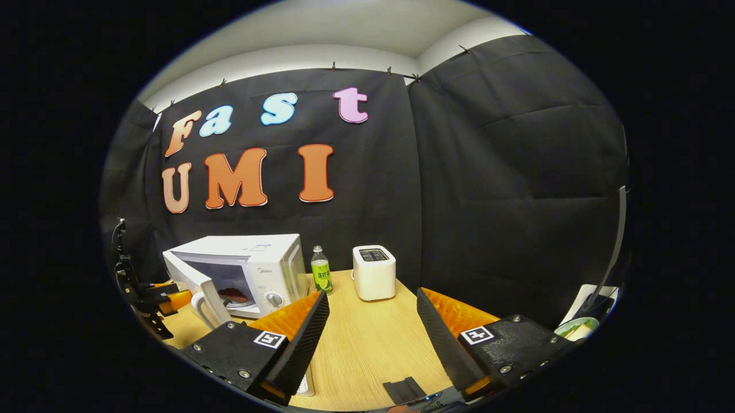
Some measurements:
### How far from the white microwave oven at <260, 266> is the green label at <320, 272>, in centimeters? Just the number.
26.8

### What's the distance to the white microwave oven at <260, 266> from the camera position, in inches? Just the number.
12.9

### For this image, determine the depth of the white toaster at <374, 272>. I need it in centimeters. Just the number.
51.9

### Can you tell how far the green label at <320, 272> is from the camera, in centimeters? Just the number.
56.8

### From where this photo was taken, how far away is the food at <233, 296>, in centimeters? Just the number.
39.6

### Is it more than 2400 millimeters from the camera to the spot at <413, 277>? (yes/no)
no

